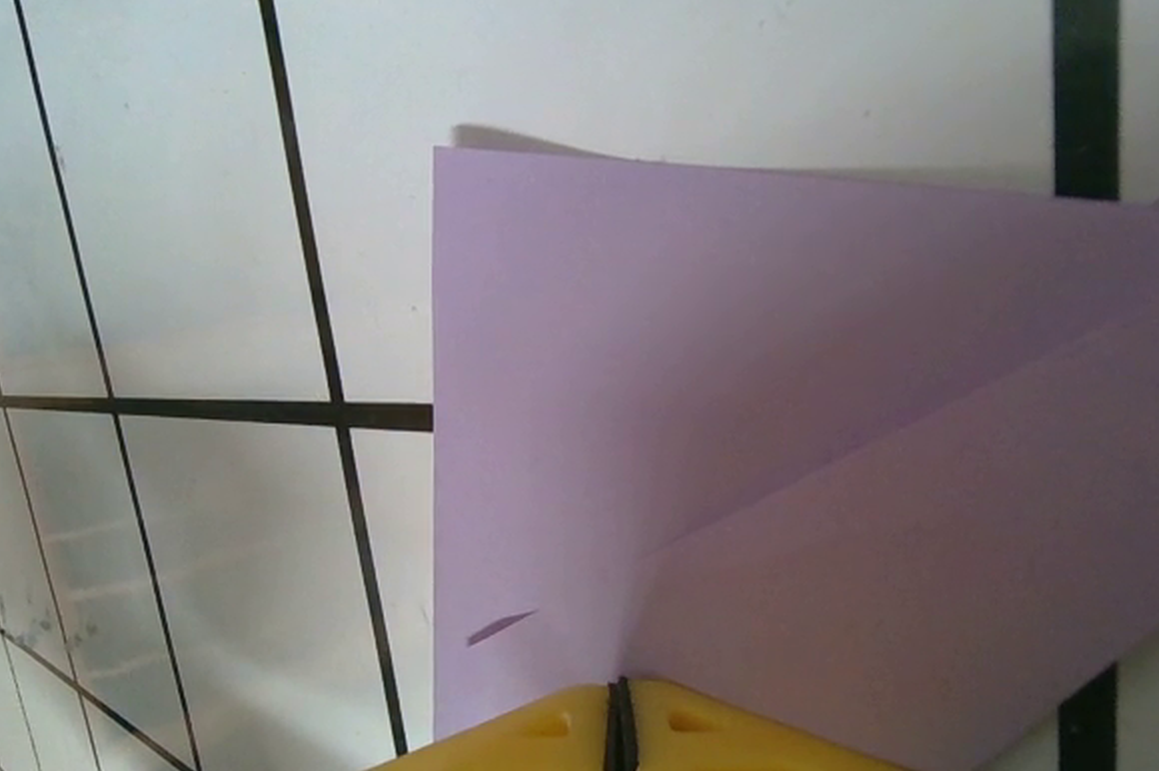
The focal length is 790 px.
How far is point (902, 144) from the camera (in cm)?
6.0
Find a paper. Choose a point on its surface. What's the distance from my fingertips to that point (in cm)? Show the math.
Where the fingertips would meet: at (624, 723), depth ~ 9.3 cm
Paper: at (738, 398), depth ~ 7.4 cm
Forward = object depth - fingertip depth = 7.4 - 9.3 = -1.9 cm
Right of the fingertips ~ 1.0 cm
Down from the fingertips ~ -3.8 cm
Straight-line distance = sqrt(forward**2 + right**2 + down**2) = sqrt((-1.9)**2 + 1.0**2 + (-3.8)**2) = 4.4 cm
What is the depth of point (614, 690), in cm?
8.6
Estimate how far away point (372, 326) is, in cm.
11.0
